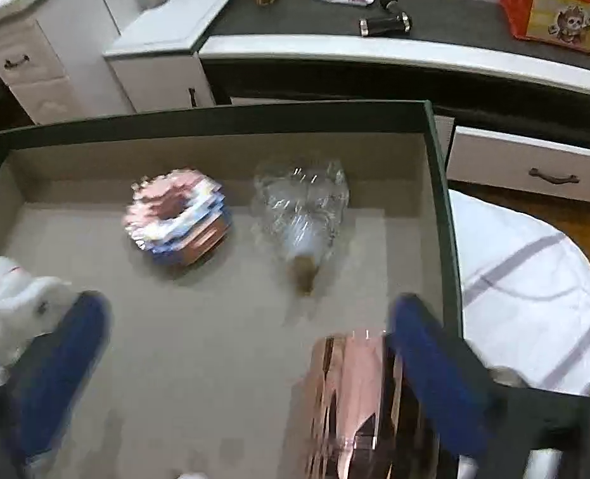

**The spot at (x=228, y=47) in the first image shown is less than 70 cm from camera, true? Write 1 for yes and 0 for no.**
0

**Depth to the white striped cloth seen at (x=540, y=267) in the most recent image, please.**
Around 17.6 cm

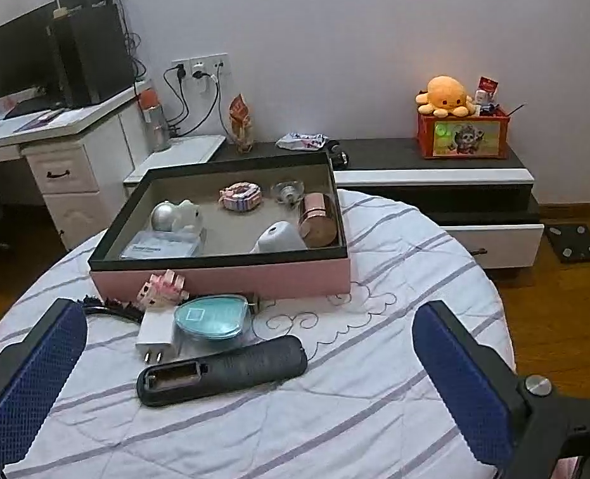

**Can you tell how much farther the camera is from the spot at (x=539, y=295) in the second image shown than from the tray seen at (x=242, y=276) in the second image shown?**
Around 84.6 cm

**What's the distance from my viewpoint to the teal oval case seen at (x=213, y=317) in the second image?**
Around 35.5 cm

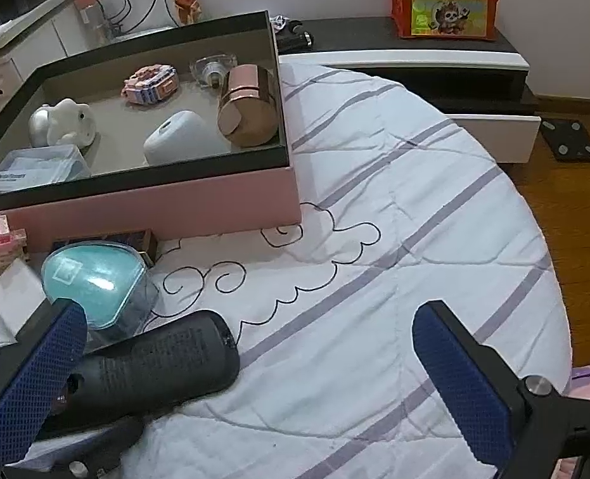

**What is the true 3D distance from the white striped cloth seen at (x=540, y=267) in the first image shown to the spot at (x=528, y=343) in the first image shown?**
Around 4.3 cm

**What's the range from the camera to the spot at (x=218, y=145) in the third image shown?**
Around 24.9 cm

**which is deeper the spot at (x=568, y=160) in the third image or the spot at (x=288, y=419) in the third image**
The spot at (x=568, y=160) in the third image

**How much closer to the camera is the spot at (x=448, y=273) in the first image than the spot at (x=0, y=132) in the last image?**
16.2 cm

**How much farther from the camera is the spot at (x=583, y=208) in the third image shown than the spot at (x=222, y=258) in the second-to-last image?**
69.1 cm

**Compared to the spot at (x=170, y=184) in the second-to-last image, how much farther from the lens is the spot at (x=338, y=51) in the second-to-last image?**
Around 76.9 cm

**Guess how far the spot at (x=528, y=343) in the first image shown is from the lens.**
Around 15.7 cm

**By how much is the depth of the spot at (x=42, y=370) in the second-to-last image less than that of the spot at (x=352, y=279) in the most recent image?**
13.5 cm

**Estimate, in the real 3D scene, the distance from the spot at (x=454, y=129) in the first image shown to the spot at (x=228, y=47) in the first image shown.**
Around 58.6 cm

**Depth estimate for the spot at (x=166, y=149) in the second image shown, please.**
Around 154.6 cm

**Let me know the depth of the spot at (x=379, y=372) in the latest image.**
Around 17.8 cm

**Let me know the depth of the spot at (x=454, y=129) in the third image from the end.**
Around 84.6 cm

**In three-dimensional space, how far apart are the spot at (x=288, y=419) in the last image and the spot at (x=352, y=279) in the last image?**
Around 8.4 cm

